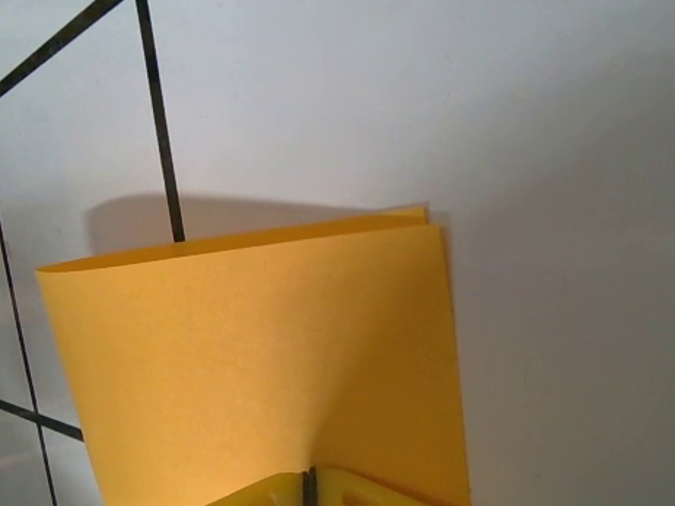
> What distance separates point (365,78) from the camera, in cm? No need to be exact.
8 centimeters
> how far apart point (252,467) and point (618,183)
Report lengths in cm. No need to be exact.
7 centimeters
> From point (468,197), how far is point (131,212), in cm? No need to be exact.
8 centimeters
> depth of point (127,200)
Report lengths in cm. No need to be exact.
12 centimeters
